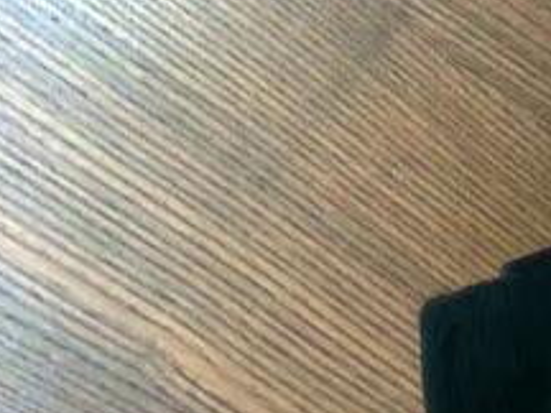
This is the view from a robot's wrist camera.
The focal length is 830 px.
The point at <488, 42> appears at a camera distance of 18.4 cm.
distance from the point at <488, 42> to the point at <3, 330> is roughly 12.5 cm
From the point at <65, 233> to the point at <26, 330> it is 2.3 cm.
